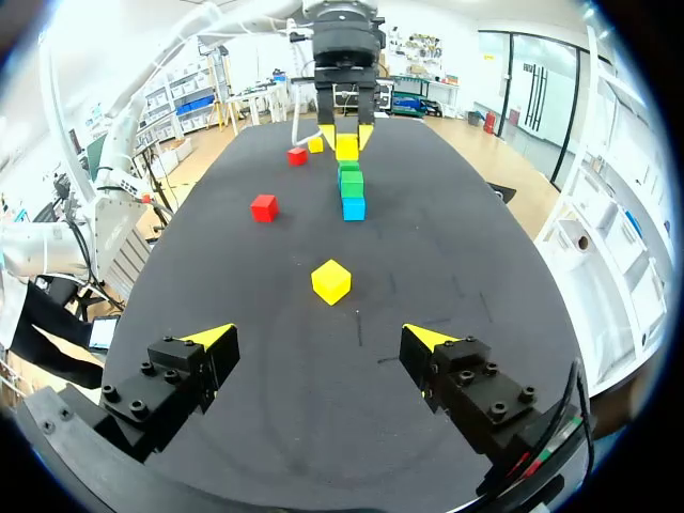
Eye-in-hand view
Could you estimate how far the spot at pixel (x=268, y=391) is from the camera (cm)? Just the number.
17.6

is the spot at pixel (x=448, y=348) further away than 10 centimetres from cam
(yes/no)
No

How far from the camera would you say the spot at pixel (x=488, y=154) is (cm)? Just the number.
229.9

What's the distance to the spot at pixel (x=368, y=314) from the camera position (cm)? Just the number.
22.8

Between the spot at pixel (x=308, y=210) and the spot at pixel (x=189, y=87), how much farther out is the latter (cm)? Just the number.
255.1

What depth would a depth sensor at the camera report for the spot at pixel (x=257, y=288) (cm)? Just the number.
25.9

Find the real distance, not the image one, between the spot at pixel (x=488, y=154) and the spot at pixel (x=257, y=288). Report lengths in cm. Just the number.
333.1

